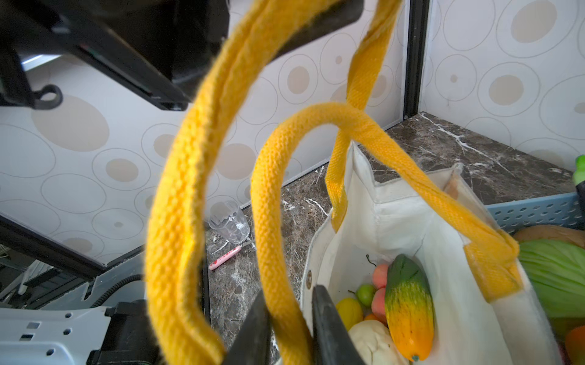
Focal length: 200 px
Would the gripper have to move left or right to meet the blue slotted plastic basket at (506,213)?
right

For the bag at (397,212), what's the left/right correction for the gripper (cm)? Roughly is fine. Positive means right.
+13

distance camera the bag at (397,212)
Measure in cm. Roughly is fine.
25

how much further does the gripper need to advance to be level with the blue slotted plastic basket at (506,213)
Measure in cm. Roughly is fine.
18

